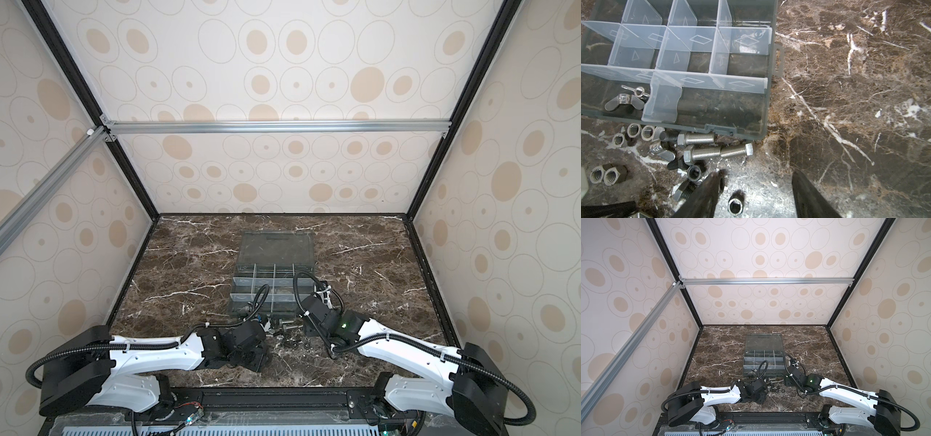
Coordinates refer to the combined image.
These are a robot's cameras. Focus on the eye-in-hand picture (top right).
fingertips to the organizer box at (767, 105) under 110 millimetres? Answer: yes
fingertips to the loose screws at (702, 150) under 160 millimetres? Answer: yes
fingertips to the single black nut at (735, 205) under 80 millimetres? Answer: no
